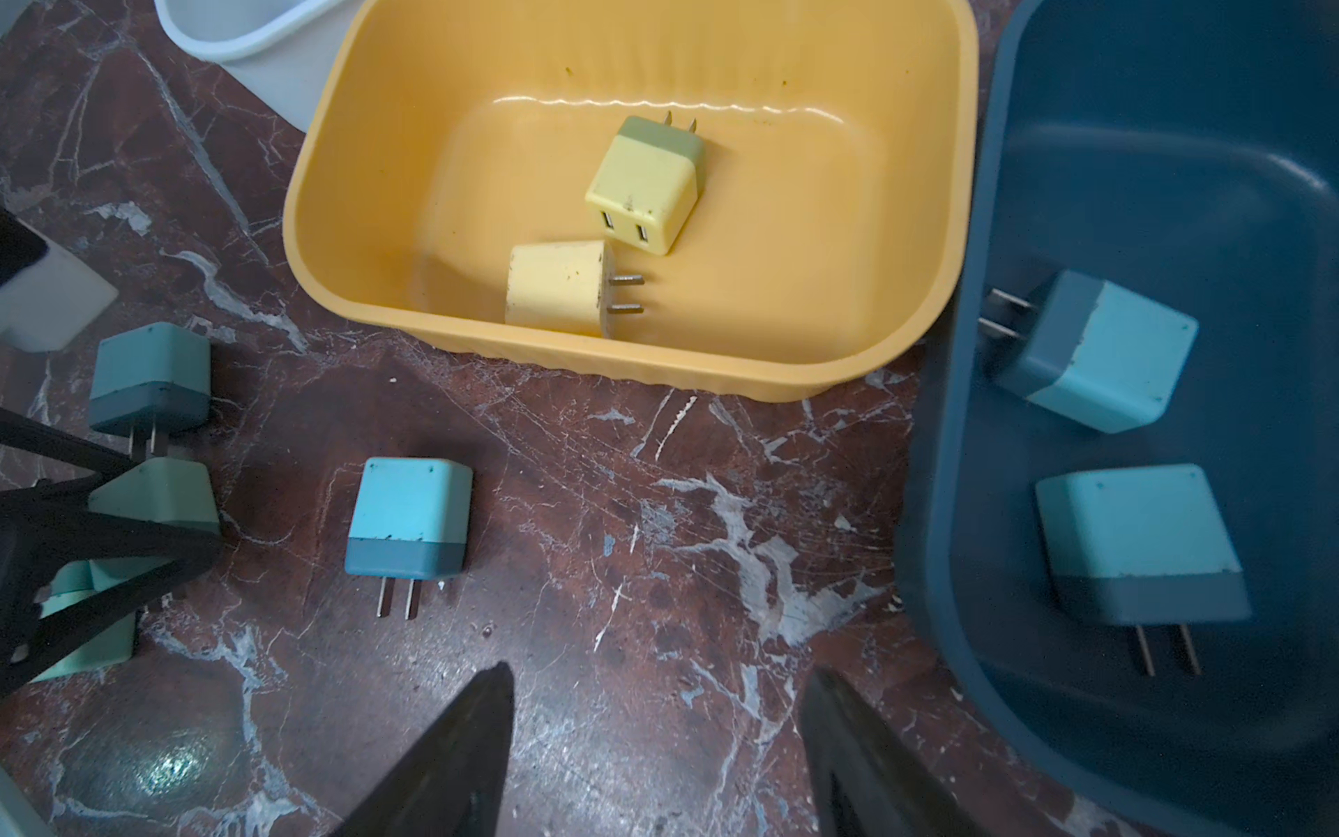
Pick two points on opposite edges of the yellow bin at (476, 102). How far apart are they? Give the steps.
True span ≈ 24.3 cm
Edge pixels: (286, 200), (969, 200)
Span in pixels = 969 − 286 = 683 px
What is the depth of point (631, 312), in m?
0.210
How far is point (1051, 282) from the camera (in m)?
0.174
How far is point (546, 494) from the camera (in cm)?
21.2
